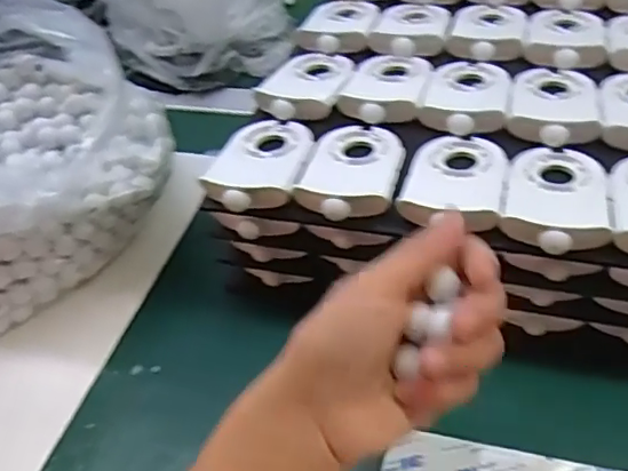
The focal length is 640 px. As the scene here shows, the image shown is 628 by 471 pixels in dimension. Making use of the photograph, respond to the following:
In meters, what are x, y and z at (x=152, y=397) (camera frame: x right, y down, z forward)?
(-0.105, 0.106, 0.426)

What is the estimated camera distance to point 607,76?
0.447m

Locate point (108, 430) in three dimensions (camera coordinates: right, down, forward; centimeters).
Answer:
(-12.8, 12.2, 40.8)

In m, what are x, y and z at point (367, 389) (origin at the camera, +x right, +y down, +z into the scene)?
(0.023, 0.065, 0.271)

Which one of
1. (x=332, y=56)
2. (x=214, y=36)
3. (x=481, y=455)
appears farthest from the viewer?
(x=214, y=36)

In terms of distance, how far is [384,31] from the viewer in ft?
1.656

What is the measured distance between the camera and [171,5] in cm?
61.7

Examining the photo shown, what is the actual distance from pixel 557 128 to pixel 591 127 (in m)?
0.022

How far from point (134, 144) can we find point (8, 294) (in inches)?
5.30

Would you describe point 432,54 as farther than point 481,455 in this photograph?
Yes

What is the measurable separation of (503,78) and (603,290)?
0.578 ft

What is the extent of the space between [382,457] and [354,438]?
105 mm

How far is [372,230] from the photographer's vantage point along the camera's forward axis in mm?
380

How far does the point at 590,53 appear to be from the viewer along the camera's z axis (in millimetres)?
454

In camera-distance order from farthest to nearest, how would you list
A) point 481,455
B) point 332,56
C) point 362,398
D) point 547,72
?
point 332,56 > point 547,72 > point 481,455 > point 362,398

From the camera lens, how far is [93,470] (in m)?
0.393

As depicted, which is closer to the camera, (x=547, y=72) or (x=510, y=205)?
(x=510, y=205)

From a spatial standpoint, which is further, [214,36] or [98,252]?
[214,36]

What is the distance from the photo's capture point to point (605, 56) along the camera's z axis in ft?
1.488

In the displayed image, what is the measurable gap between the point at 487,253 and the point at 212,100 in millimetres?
464

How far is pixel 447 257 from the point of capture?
0.290 m

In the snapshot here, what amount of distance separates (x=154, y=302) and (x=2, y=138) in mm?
184

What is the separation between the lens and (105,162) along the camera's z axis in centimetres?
46.0
